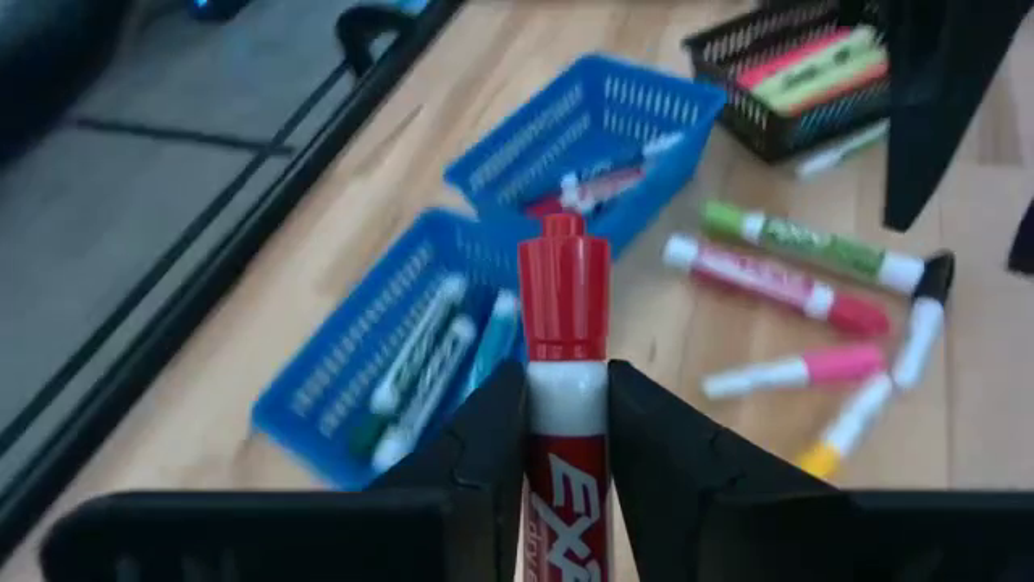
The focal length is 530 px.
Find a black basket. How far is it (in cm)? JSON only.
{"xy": [769, 31], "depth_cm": 38.5}
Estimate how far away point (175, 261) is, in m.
1.79
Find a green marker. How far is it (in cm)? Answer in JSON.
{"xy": [881, 267], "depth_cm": 27.9}
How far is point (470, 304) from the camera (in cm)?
31.6
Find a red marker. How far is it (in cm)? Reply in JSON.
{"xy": [566, 259], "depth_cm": 9.3}
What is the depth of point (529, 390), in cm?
9.4
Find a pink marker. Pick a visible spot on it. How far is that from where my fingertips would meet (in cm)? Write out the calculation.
Where the fingertips would meet: at (568, 387), depth ≈ 11.0 cm
Pink marker: at (849, 362), depth ≈ 25.7 cm
Ahead = object depth − fingertip depth = 25.7 − 11.0 = 14.7 cm
Right of the fingertips ≈ 15.2 cm
Down from the fingertips ≈ 1.4 cm
Distance = √(ahead² + right² + down²) = √(14.7² + 15.2² + 1.4²) = 21.2 cm
